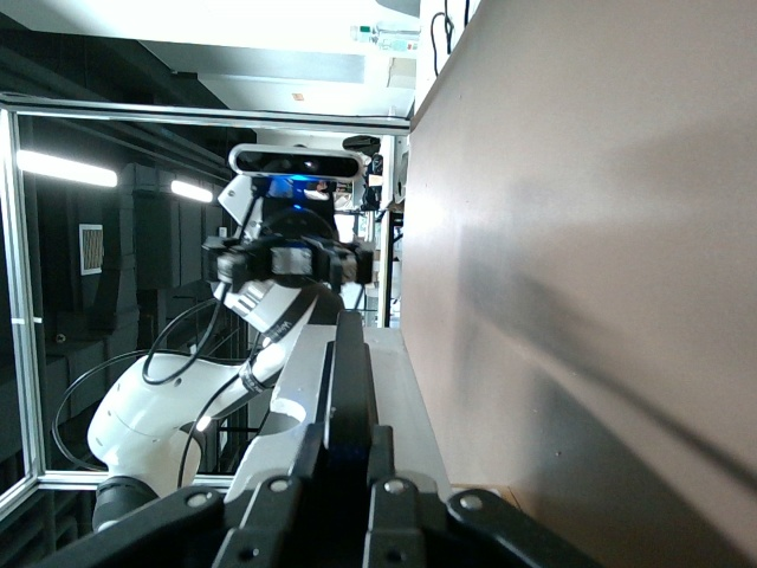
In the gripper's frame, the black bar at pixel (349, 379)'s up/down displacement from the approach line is 0.7 inches up.
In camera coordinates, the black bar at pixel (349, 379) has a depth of 7.6 inches.
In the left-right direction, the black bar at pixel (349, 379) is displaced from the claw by 0.1 inches left.
